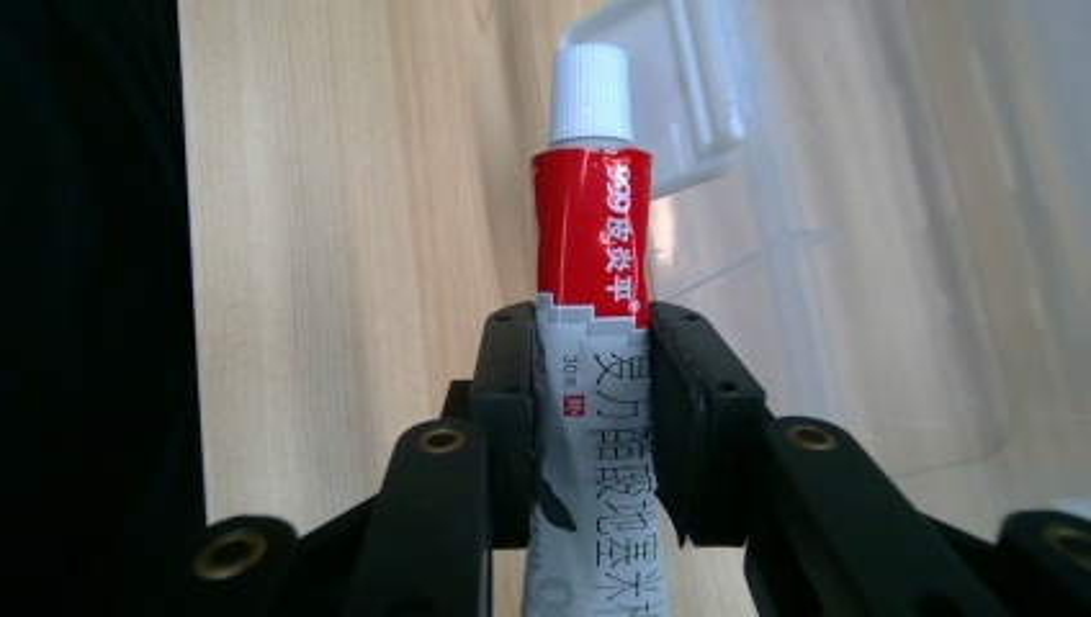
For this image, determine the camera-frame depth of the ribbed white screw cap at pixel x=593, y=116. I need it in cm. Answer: Maybe 9.5 cm.
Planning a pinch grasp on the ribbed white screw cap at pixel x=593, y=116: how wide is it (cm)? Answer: It's about 1.3 cm across.
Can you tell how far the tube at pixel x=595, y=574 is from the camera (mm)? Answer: About 93 mm.
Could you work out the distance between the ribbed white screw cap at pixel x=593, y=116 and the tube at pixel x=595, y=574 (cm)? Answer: Close to 7.7 cm.
